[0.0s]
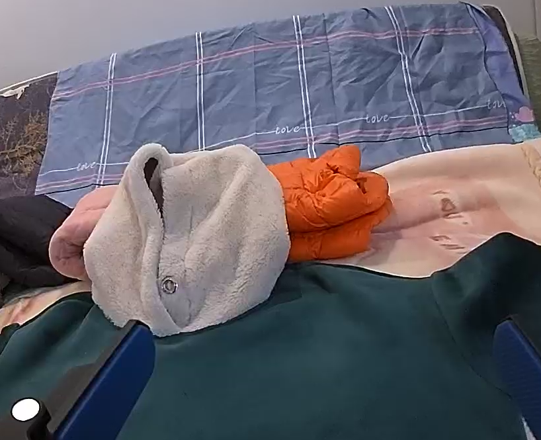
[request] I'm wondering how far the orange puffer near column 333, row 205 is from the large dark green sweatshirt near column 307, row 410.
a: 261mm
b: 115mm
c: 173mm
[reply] a
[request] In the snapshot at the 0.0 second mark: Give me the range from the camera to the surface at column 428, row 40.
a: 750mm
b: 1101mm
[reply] b
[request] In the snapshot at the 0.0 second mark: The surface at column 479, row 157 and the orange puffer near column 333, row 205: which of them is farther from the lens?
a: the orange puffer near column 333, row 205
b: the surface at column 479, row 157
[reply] b
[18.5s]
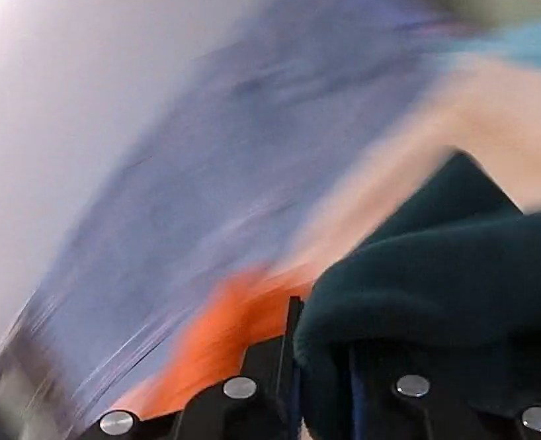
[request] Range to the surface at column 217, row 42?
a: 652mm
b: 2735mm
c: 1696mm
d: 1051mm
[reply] d
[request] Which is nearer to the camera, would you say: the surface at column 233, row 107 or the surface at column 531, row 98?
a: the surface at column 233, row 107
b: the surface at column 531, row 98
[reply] b
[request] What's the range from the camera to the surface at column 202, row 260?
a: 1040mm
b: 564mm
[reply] a
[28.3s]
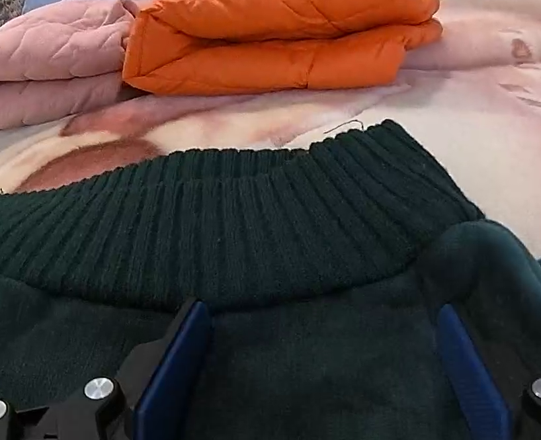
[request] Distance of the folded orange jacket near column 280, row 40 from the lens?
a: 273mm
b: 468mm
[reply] a
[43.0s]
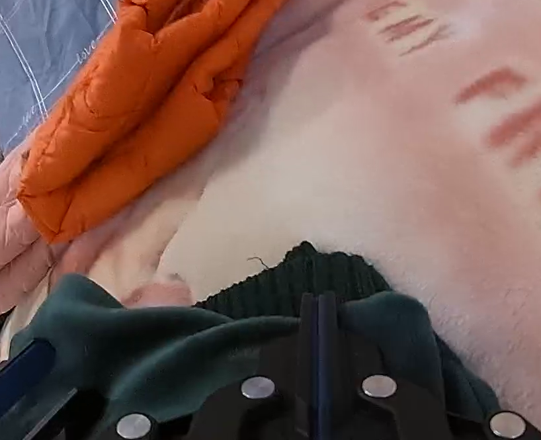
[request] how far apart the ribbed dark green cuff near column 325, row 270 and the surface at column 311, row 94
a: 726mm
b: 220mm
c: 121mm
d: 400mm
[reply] c
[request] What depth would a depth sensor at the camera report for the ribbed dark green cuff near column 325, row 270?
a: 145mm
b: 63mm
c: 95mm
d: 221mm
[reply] a
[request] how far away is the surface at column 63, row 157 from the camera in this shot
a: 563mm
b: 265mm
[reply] b
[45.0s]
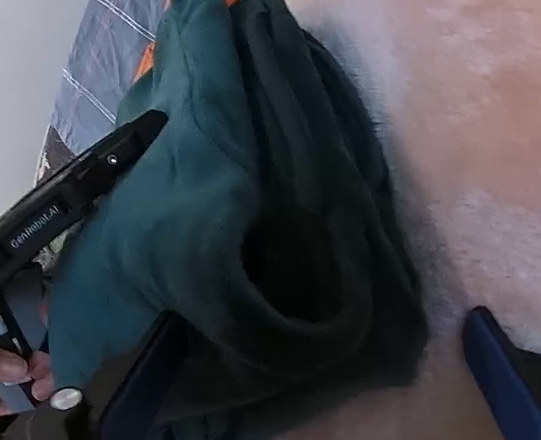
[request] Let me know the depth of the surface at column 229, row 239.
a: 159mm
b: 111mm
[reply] b
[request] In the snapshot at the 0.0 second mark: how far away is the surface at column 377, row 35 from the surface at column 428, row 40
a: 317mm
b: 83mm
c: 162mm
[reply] c
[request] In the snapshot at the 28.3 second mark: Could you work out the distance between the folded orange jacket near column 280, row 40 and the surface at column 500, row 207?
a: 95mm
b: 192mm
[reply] b
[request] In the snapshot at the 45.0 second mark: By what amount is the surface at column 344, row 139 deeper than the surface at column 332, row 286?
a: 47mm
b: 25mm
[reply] b
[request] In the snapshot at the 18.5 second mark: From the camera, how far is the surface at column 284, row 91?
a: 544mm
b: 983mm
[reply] b
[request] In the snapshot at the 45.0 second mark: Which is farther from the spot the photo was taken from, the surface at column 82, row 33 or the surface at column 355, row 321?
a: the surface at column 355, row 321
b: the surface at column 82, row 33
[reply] b
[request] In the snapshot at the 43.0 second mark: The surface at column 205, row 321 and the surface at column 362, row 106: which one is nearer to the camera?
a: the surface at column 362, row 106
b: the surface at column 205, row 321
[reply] b
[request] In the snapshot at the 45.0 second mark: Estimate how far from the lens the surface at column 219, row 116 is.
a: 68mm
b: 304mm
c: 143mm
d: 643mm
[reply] c
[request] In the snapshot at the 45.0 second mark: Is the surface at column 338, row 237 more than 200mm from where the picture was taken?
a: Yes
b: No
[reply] b
